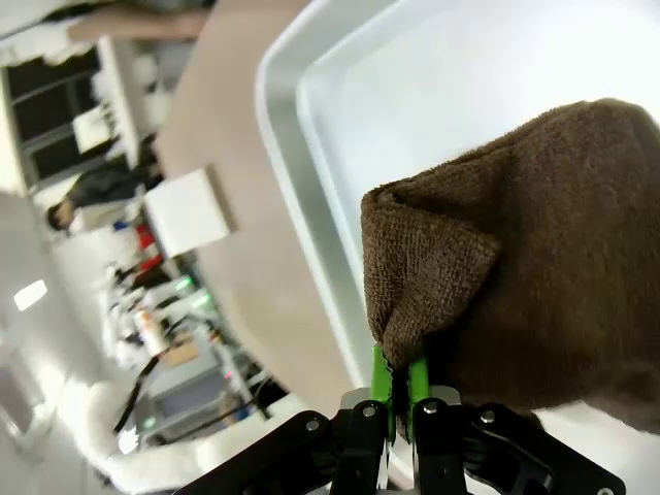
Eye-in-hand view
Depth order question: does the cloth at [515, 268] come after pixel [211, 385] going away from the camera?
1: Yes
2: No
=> 2
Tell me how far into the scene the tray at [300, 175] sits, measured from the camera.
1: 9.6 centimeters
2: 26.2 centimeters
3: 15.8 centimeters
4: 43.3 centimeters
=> 2
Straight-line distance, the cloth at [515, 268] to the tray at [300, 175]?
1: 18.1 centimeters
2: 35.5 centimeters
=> 1
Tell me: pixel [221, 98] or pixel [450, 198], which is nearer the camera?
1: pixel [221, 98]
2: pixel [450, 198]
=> 2
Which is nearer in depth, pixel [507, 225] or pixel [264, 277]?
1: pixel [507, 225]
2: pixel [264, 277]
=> 1
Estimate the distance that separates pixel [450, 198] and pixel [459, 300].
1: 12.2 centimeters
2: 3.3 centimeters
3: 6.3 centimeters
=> 2
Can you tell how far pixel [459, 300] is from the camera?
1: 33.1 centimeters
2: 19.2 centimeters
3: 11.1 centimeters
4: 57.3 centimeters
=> 3
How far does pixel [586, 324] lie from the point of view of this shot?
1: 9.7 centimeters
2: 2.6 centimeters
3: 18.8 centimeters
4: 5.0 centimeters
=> 1
